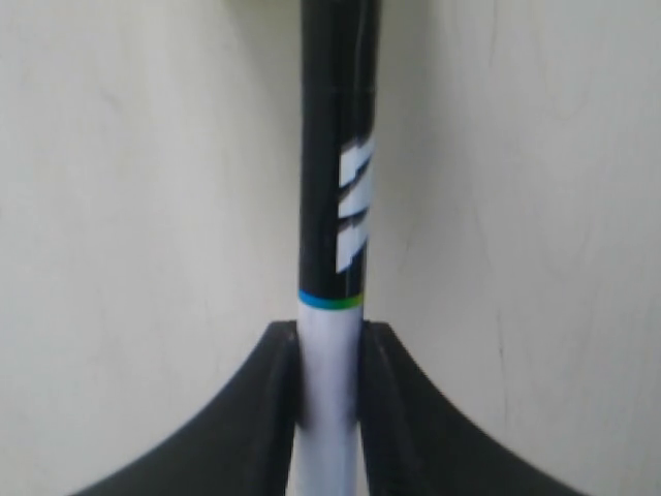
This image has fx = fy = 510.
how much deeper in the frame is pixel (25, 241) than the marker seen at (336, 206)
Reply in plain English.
Roughly 0.074 m farther from the camera.
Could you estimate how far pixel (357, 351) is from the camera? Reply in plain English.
I'd estimate 0.103 m.
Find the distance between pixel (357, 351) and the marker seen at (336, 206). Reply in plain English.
0.032 m or so.
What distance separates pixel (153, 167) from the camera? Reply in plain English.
About 0.156 m.
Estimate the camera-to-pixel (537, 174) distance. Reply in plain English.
Its depth is about 0.154 m.
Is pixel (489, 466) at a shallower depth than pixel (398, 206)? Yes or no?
Yes
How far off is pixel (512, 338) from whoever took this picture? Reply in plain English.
0.171 m.
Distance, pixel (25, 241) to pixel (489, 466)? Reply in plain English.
roughly 0.155 m
